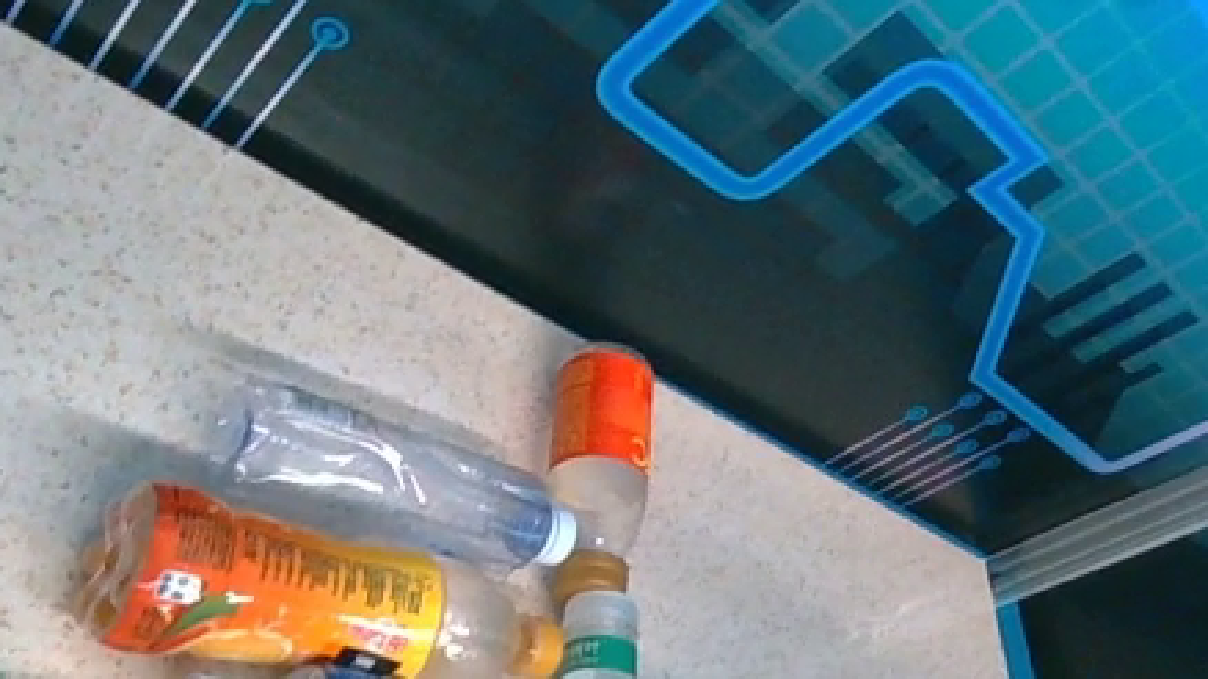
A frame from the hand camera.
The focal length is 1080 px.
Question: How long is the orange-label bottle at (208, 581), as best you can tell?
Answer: 129 millimetres

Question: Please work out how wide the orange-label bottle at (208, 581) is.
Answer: 55 millimetres

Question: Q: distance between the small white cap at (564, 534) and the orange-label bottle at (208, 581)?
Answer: 202 millimetres

